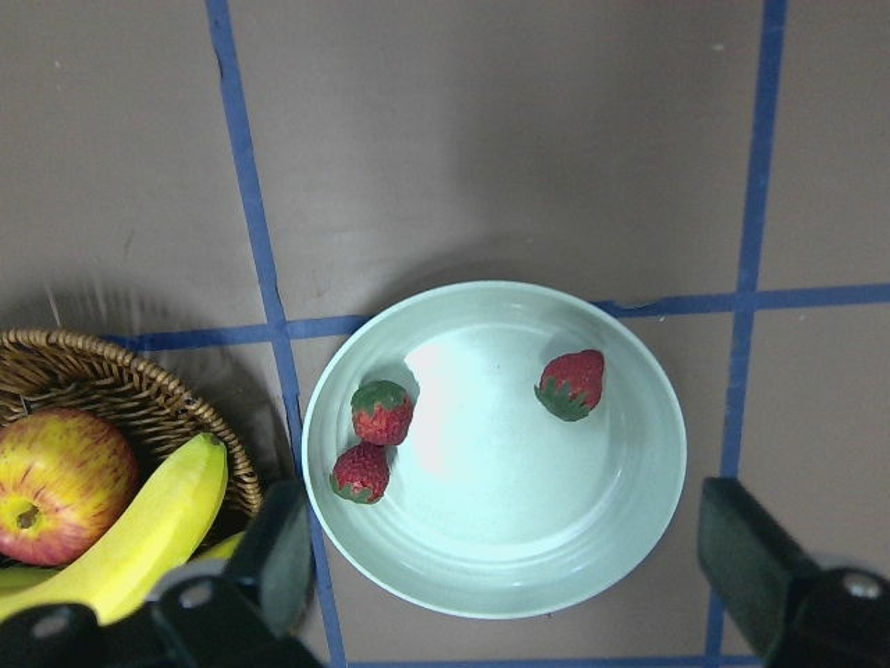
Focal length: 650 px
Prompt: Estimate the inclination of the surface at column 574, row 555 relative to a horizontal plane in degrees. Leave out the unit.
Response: 24

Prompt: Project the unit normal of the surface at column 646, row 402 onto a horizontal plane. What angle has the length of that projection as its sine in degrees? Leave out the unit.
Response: 27

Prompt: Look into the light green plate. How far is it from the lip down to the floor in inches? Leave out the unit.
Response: 0.8

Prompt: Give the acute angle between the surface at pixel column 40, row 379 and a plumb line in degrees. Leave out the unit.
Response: 56

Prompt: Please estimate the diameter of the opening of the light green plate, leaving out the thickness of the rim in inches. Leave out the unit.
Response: 7.5

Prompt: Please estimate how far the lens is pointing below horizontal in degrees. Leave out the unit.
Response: 68

